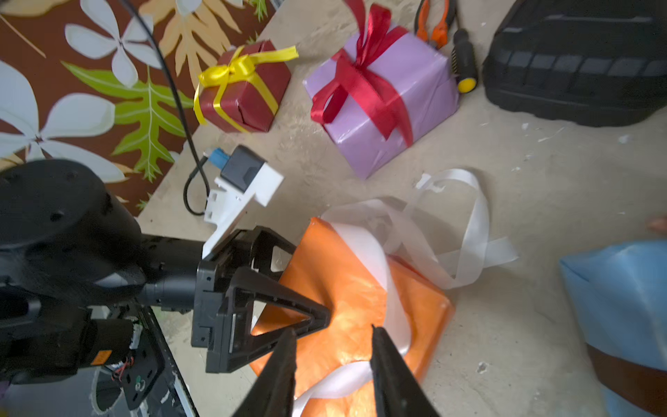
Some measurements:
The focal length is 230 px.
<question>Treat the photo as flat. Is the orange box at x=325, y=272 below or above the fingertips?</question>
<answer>above</answer>
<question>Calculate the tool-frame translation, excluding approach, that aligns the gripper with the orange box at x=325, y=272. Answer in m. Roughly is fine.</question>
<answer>left by 0.01 meters and down by 0.05 meters</answer>
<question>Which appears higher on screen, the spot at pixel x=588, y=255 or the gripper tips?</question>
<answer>the spot at pixel x=588, y=255</answer>
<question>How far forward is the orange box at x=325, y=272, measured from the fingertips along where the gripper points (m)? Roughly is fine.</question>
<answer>0.09 meters</answer>
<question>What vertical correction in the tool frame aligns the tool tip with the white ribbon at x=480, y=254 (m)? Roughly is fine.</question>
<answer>down by 0.05 meters</answer>
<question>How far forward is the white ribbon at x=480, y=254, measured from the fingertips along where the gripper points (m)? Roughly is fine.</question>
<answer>0.12 meters</answer>
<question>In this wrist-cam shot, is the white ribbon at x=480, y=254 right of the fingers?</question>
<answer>yes</answer>
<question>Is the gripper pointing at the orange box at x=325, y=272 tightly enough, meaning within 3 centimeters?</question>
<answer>no</answer>
